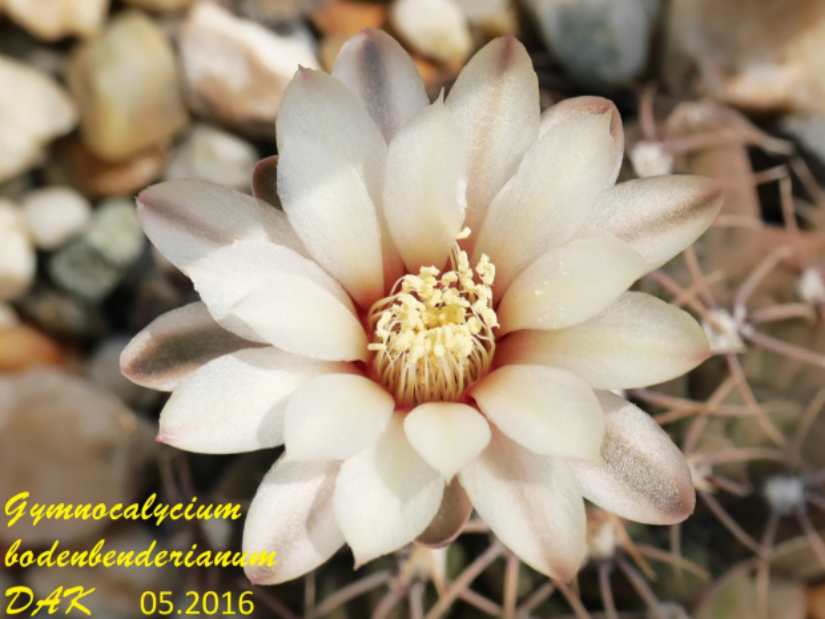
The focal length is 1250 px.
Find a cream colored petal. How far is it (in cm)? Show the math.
Location: (616, 344)
Edges: (496, 354), (707, 338)
Size in the image = sqrt((707 - 496)**2 + (354 - 338)**2) = 212 px
Real size ~ 1.7 cm
Distance = focal length * real size / size in the image = 1250 * 1.7 / 212 = 10.0 cm
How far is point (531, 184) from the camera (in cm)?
10.3
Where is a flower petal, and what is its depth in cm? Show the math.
Location: (338, 141)
Edges: (298, 72), (402, 269)
Size in the image = sqrt((402 - 298)**2 + (269 - 72)**2) = 223 px
Real size ~ 1.8 cm
Distance = focal length * real size / size in the image = 1250 * 1.8 / 223 = 10.1 cm
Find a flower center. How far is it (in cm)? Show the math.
Location: (435, 330)
Edges: (398, 401), (469, 230)
Size in the image = sqrt((469 - 398)**2 + (401 - 230)**2) = 185 px
Real size ~ 1.6 cm
Distance = focal length * real size / size in the image = 1250 * 1.6 / 185 = 10.8 cm
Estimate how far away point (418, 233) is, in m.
0.11
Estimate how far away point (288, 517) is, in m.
0.10
